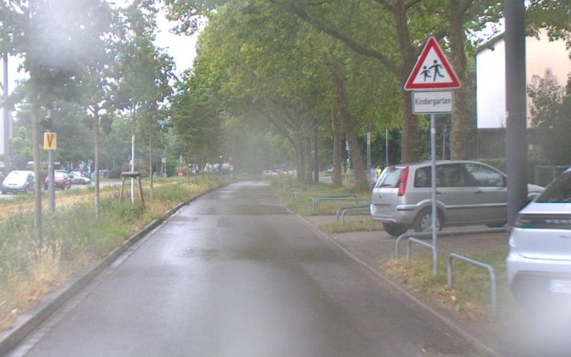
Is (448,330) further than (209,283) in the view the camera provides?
No

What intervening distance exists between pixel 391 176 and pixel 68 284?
5.13m

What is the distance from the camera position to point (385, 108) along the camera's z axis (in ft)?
46.4

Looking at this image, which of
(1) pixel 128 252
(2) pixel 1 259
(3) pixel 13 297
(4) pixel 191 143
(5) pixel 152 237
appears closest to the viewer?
(3) pixel 13 297

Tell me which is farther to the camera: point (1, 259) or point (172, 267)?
point (172, 267)

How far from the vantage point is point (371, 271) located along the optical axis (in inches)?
577

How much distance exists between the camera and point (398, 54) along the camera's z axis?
14084mm

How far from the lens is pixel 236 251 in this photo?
1775cm

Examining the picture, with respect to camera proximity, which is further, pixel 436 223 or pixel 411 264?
pixel 436 223

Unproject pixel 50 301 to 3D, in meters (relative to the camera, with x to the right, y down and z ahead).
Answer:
(-2.55, 1.28, 10.23)

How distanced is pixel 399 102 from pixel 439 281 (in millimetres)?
2853

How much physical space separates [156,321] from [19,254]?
4543 mm

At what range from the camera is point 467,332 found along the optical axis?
31.2ft

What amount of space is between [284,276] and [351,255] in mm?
3798

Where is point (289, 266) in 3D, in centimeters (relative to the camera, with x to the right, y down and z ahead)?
(5, 126, 1435)

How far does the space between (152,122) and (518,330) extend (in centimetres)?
2851

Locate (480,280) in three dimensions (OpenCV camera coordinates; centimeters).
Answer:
(256, 128, 1265)

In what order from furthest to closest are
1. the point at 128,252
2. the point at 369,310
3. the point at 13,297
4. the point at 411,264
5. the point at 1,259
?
the point at 128,252 > the point at 411,264 > the point at 1,259 > the point at 369,310 > the point at 13,297

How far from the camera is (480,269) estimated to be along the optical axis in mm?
13283

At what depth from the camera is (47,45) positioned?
14.1m

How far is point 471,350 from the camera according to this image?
8.76 metres

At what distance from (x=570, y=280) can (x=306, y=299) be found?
3896mm

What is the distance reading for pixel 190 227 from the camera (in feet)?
79.9
